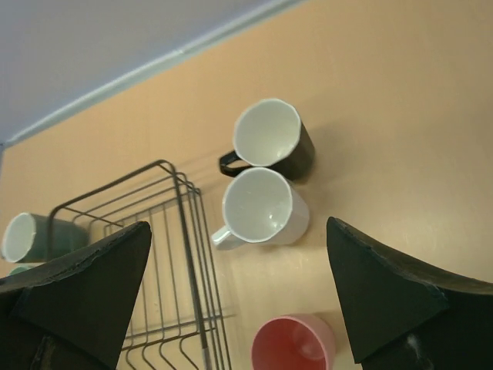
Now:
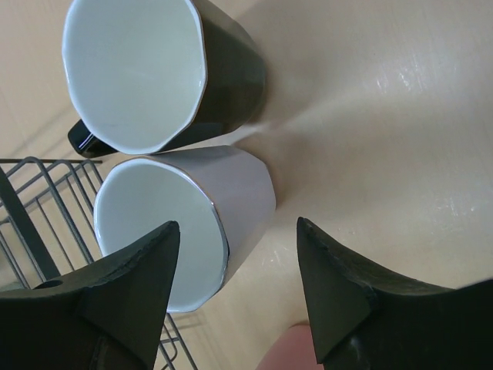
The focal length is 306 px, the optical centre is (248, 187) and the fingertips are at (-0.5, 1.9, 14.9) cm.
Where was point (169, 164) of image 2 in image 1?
[276, 171]
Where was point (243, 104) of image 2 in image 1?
[302, 166]
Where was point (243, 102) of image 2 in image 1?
[302, 165]
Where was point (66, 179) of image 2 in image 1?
[187, 194]
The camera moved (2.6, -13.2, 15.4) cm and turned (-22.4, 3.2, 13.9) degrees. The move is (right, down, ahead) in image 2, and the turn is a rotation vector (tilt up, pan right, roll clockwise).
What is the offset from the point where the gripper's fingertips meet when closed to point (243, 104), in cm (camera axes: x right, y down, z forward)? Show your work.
In image 1: (302, 166)
Lens distortion: small
With the camera's turn undone = (302, 166) rotated by (22.4, -3.2, -13.9) degrees = (267, 25)
Shift in y = 25 - 104 = -79 px
Pixels from centre = 25 - 187 = -162 px
Depth = (focal length · move down - pixels from centre · move ahead) / shift = (306 · (-13.2) - (-162) · 15.4) / (-79) = (-4039.2 - (-2494.8)) / (-79) = -1544.4 / (-79) = 19.5 cm
Right of the camera = (x - centre x) · depth / focal length = (243 - 248) · 19.5 / 306 = -0.3 cm
Down from the camera = (y - centre y) · depth / focal length = (104 - 187) · 19.5 / 306 = -5.3 cm
Offset = (right, down, depth) - fingertips = (-0.3, -5.3, 19.5) - (-0.5, 1.9, 14.9) = (0.2, -7.2, 4.6) cm
Is that point where the fingertips would close? no
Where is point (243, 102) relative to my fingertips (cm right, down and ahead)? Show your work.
In image 1: (302, 165)
Lens distortion: small
With the camera's turn undone = (302, 165) rotated by (22.4, -3.2, -13.9) degrees = (267, 24)
Shift in y = 24 - 102 = -78 px
Pixels from centre = 24 - 187 = -163 px
Depth = (focal length · move down - pixels from centre · move ahead) / shift = (306 · (-13.2) - (-163) · 15.4) / (-78) = (-4039.2 - (-2510.2)) / (-78) = -1529 / (-78) = 19.6 cm
Right of the camera = (x - centre x) · depth / focal length = (243 - 248) · 19.6 / 306 = -0.3 cm
Down from the camera = (y - centre y) · depth / focal length = (102 - 187) · 19.6 / 306 = -5.4 cm
Offset = (right, down, depth) - fingertips = (-0.3, -5.4, 19.6) - (-0.5, 1.9, 14.9) = (0.2, -7.3, 4.7) cm
Is that point where the fingertips would close? no
